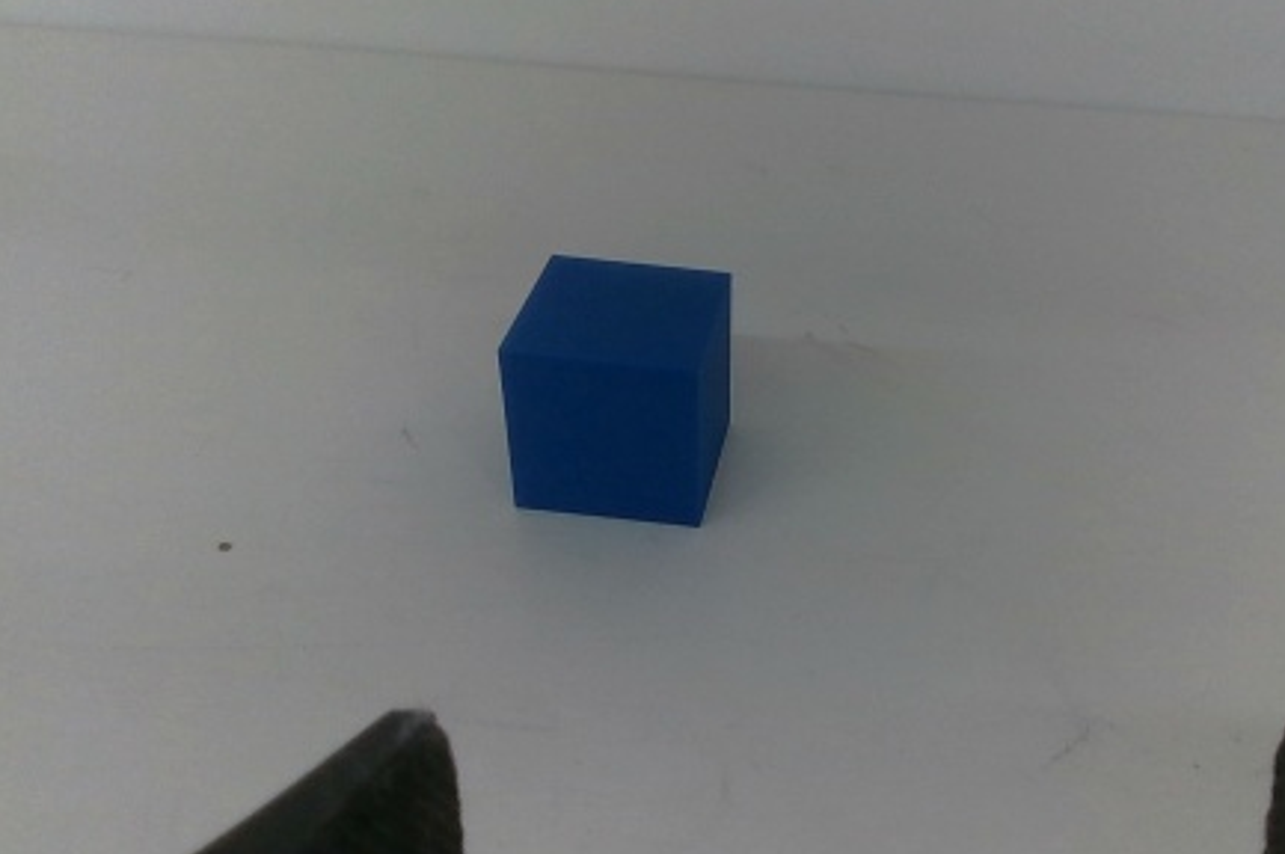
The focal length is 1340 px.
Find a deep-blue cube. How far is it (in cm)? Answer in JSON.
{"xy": [612, 354], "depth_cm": 34.0}
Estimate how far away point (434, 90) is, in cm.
59.3
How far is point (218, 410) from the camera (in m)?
0.396
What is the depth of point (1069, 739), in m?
0.318
